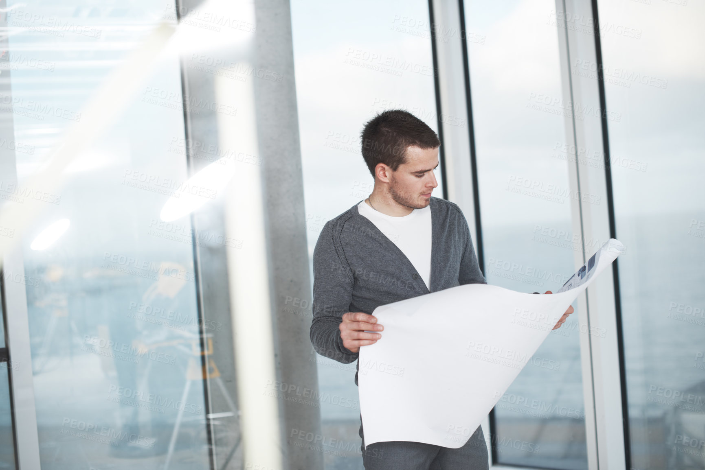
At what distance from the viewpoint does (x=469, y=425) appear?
52.6 inches

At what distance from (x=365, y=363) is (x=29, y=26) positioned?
2.01 metres

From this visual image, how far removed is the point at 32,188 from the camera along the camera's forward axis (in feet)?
7.14

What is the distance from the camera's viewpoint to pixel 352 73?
2674 mm

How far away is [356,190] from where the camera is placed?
2.68 meters

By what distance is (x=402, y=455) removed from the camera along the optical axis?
1.39 metres

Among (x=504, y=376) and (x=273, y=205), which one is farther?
(x=273, y=205)

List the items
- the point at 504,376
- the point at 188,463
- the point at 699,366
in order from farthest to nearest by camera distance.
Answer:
1. the point at 188,463
2. the point at 699,366
3. the point at 504,376

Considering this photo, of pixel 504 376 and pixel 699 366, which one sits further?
pixel 699 366

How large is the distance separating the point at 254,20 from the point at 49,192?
3.84 feet

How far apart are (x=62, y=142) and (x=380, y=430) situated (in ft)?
5.89

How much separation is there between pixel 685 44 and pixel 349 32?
1.47 m

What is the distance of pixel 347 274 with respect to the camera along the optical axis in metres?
1.48

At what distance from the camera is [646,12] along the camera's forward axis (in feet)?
6.81

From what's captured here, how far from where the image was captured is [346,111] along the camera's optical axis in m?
2.65

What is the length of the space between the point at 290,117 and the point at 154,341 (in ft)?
3.87

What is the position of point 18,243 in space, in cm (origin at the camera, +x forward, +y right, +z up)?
(214, -135, -4)

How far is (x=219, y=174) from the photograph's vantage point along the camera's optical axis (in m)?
2.43

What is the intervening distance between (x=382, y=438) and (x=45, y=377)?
63.4 inches

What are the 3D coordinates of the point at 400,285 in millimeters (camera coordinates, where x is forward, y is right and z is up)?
(1468, 131, -139)

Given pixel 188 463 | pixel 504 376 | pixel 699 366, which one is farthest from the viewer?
pixel 188 463

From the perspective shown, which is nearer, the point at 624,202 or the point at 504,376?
the point at 504,376

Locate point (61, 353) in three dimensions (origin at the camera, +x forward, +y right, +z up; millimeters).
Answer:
(2217, -1211, -494)
